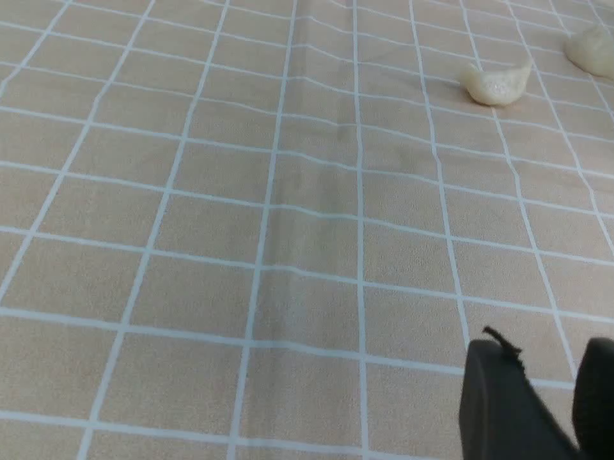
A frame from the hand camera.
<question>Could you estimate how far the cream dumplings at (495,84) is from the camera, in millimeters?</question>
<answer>411</answer>
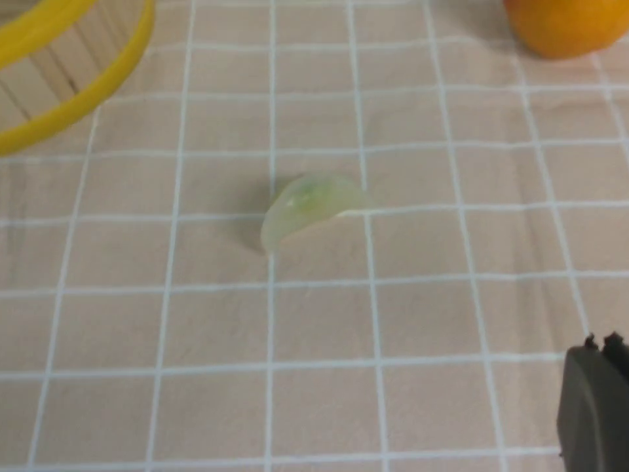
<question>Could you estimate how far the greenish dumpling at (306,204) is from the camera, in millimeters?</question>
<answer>290</answer>
